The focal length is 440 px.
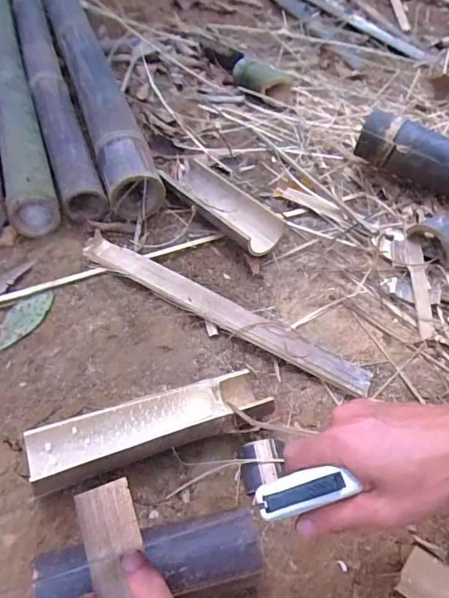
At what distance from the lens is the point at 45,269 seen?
24.82 inches

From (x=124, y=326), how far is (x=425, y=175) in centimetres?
53.6

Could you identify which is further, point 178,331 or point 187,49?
point 187,49

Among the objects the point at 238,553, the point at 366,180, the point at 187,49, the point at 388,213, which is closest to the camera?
the point at 238,553

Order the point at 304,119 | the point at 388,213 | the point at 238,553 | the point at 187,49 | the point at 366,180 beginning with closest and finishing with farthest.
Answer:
the point at 238,553, the point at 388,213, the point at 366,180, the point at 304,119, the point at 187,49

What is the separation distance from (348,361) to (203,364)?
0.184m

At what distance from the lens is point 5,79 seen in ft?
2.827

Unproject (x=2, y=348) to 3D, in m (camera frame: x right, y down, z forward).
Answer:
(-0.272, 0.061, 0.544)

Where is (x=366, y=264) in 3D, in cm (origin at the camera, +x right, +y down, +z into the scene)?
(21.3, -5.1, 66.7)

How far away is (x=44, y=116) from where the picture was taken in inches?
31.41

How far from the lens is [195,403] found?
0.494m

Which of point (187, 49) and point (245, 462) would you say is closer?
point (245, 462)

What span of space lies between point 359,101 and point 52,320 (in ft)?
2.751

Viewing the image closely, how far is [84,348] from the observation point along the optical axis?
54.9 cm

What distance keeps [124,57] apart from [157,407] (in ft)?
3.340

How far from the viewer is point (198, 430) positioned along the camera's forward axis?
0.453 meters

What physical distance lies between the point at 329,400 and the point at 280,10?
1.448 m

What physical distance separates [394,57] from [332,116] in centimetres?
44.8

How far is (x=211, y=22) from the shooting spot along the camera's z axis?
1378 millimetres

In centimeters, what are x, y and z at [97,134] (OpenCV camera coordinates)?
(-20.8, -26.8, 72.5)

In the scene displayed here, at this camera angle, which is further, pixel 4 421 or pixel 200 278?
pixel 200 278

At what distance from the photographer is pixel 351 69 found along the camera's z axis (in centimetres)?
116.4

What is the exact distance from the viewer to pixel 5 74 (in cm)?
87.4
